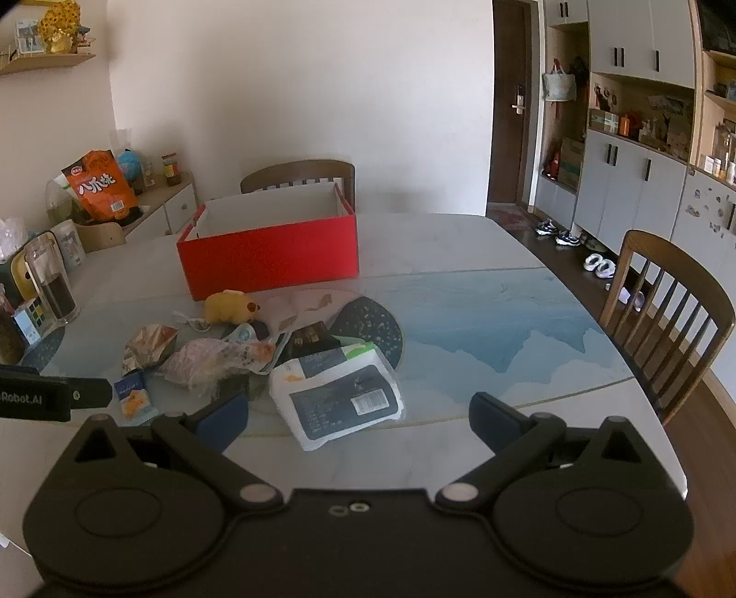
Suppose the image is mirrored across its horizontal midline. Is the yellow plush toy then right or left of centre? left
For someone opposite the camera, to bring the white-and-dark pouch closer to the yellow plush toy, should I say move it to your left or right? right
